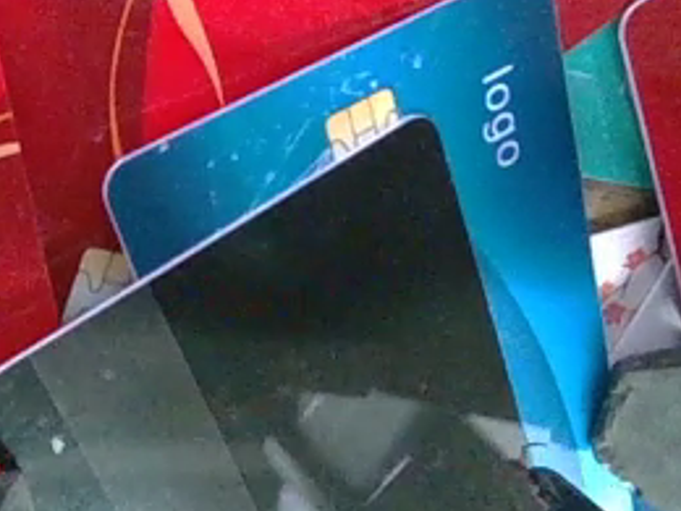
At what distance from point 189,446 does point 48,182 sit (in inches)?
1.26

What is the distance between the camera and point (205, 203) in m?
0.098

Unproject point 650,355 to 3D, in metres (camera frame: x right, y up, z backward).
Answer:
(0.040, -0.012, -0.137)

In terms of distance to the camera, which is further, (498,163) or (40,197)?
(498,163)

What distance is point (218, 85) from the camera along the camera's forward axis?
0.096 metres

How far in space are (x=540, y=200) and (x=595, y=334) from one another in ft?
0.074

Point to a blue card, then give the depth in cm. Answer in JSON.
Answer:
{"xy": [506, 111], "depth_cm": 11.3}

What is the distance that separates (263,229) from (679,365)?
0.201 ft

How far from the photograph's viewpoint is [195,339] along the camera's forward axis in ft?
0.334

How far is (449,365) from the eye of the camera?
0.393 ft

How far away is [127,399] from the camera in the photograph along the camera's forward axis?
0.101m

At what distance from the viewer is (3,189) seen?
0.089m

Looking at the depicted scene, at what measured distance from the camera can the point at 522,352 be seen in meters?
0.126

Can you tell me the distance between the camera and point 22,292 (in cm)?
9.3

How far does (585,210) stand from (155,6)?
0.205ft

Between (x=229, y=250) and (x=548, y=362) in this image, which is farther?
(x=548, y=362)

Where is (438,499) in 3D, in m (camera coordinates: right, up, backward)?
(0.011, -0.029, -0.126)
